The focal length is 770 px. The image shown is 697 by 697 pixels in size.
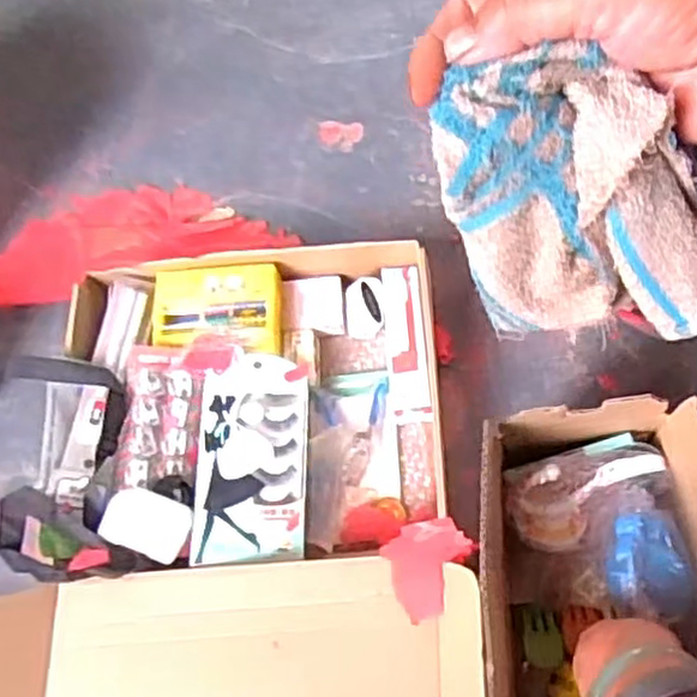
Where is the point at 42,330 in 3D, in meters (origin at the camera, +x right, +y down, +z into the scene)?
(-0.313, -0.020, 0.930)

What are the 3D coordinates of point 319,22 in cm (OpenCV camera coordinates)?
(-2.2, -40.1, 97.2)

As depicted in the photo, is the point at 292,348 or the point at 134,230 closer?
the point at 292,348

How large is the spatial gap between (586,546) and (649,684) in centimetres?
22.1

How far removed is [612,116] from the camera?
0.785ft

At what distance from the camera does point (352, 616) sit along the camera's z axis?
638 millimetres

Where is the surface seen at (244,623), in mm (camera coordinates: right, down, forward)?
(-73, 221, 659)

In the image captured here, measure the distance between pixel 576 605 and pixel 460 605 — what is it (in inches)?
3.74

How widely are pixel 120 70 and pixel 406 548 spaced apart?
0.68 m

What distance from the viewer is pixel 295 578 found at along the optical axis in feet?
2.16

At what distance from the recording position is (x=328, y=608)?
64.4 cm

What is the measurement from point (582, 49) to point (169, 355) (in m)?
0.57

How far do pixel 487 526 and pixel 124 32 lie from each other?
799 millimetres

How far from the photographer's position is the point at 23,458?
2.759 ft

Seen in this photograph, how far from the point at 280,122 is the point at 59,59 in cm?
29.1

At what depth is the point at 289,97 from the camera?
36.07 inches

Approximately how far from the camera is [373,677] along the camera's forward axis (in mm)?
619

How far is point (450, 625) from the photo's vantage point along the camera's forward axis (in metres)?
0.61

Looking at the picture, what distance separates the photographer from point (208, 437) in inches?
28.46
